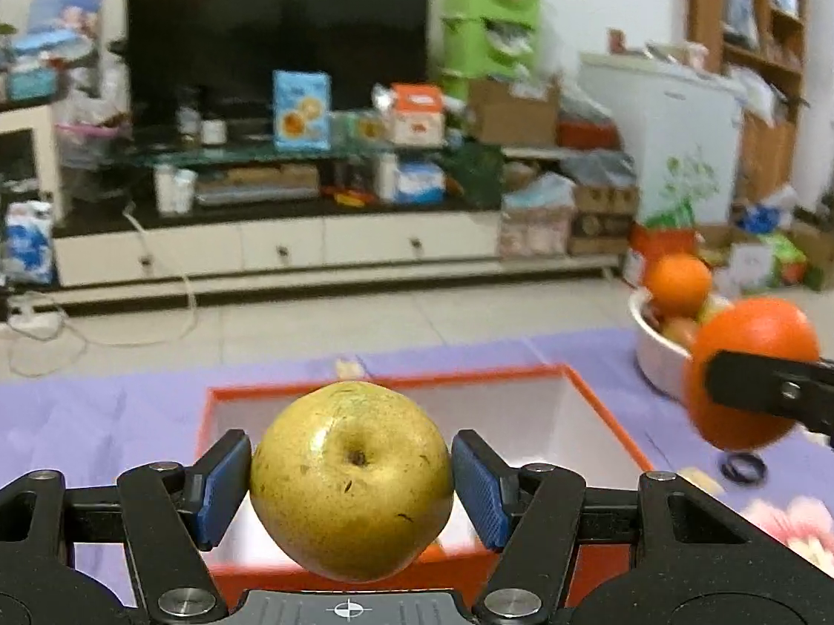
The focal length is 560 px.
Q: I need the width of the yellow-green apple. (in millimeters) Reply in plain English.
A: The yellow-green apple is approximately 51mm in width.
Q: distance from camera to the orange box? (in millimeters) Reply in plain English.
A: The z-distance from the camera to the orange box is 371mm.
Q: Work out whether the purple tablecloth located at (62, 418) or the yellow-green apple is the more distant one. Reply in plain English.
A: Of the purple tablecloth and the yellow-green apple, the one farther from the camera is the purple tablecloth.
